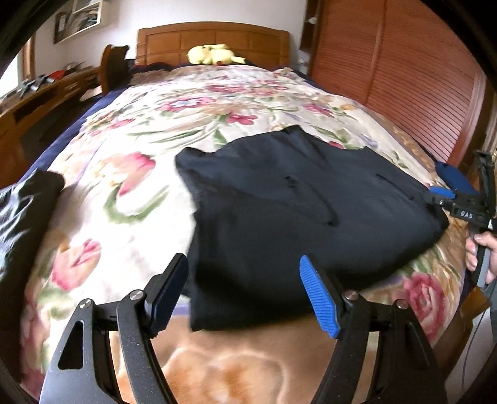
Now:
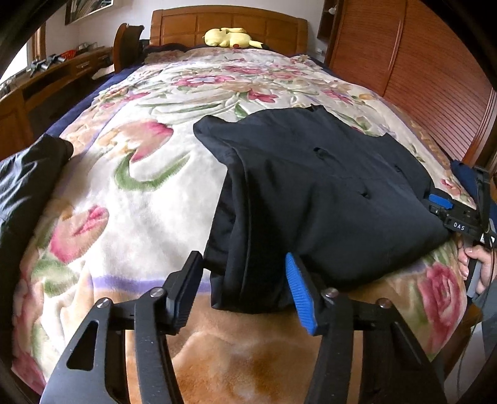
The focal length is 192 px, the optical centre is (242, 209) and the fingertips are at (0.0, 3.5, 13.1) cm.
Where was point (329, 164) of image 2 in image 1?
[298, 192]
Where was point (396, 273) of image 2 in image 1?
[369, 289]
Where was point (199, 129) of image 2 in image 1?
[179, 162]
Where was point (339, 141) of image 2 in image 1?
[313, 163]
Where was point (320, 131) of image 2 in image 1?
[294, 155]
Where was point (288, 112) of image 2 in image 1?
[263, 138]
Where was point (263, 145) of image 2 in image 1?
[236, 179]
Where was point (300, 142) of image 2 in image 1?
[272, 171]
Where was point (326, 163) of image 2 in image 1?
[296, 192]
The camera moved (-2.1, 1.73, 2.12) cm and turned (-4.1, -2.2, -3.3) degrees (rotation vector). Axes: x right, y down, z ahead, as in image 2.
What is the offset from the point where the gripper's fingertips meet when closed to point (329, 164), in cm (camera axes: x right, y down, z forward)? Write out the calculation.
Match in image 1: (298, 192)
Lens distortion: too large to triangulate
Estimated depth ~ 18.6 cm
Right of the camera ~ 9.2 cm
Down from the camera ~ -4.7 cm
From the fingertips = (right, down, depth) - fingertips = (9.2, -4.7, 18.6) - (0.0, 3.5, 13.1) = (9.2, -8.2, 5.5) cm
Would the fingertips close on that exact spot? no
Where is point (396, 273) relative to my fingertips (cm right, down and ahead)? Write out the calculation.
Match in image 1: (369, 289)
Lens distortion: too large to triangulate
Estimated depth ~ 14.1 cm
Right of the camera ~ 15.7 cm
Down from the camera ~ 6.6 cm
From the fingertips = (right, down, depth) - fingertips = (15.7, 6.6, 14.1) - (0.0, 3.5, 13.1) = (15.7, 3.1, 1.0) cm
Would the fingertips close on that exact spot? no
